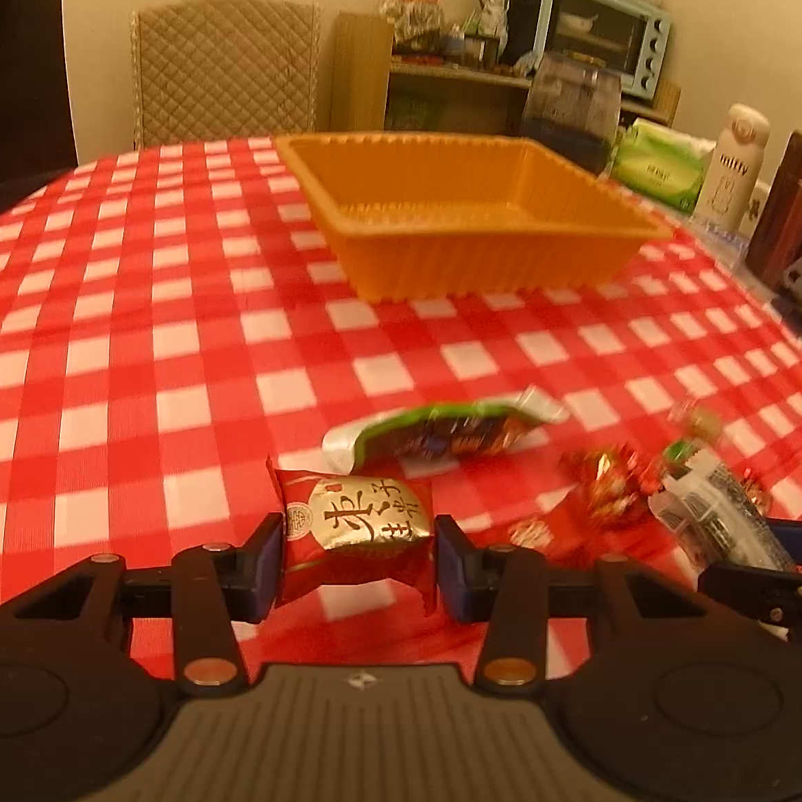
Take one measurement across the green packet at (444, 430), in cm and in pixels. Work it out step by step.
Real size: about 12.2 cm
Endpoints: (323, 452), (566, 410)
Size in pixels = sqrt((566 - 323)^2 + (452 - 410)^2) = 247 px
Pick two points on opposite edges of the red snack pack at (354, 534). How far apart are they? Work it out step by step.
Real size: about 3.2 cm
Endpoints: (351, 584), (358, 476)
Size in pixels = sqrt((358 - 351)^2 + (584 - 476)^2) = 108 px
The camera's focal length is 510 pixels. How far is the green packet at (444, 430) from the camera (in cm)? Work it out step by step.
Depth = focal length * real size / size in pixels = 510 * 12.2 / 247 = 25.2 cm
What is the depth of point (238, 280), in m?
0.339
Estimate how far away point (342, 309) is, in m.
0.324
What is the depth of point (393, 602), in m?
0.191
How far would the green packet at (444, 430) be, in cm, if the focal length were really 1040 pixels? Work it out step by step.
Depth = focal length * real size / size in pixels = 1040 * 12.2 / 247 = 51.4 cm
